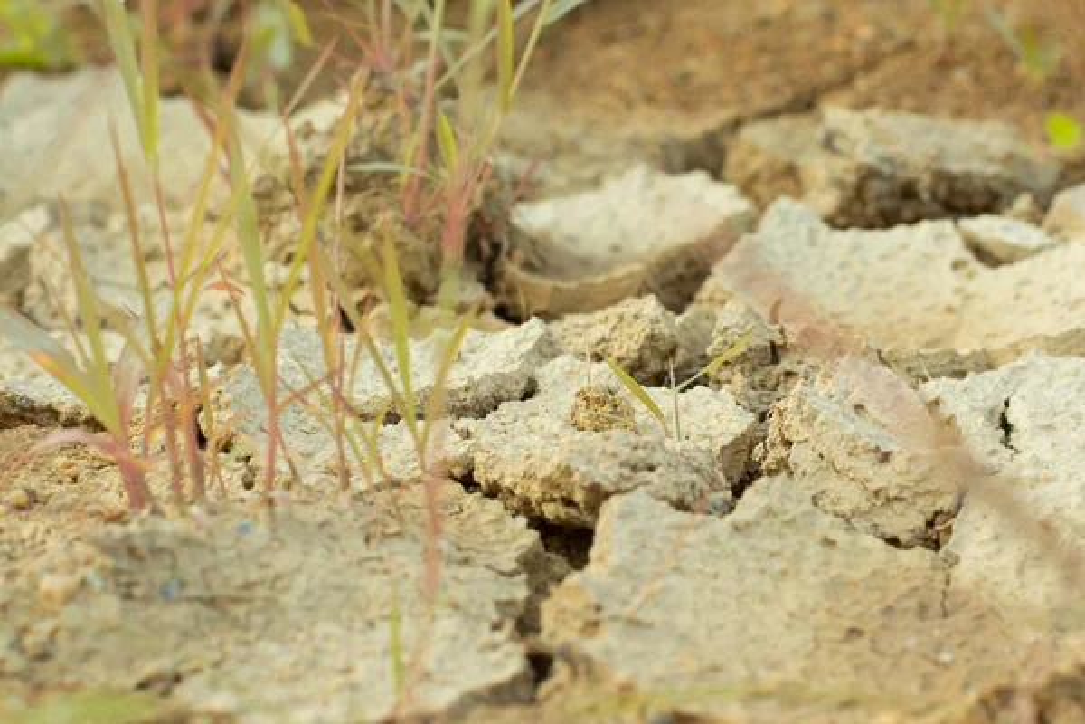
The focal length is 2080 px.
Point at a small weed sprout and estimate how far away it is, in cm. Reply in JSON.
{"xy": [675, 390], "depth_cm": 42.5}
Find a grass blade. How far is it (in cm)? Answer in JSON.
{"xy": [400, 328], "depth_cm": 36.8}
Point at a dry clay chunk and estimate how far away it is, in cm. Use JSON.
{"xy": [888, 165], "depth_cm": 60.4}
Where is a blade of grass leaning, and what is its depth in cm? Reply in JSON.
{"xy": [319, 203], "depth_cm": 36.0}
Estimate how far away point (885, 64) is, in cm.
73.6
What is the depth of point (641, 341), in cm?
46.3
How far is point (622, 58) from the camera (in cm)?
78.3
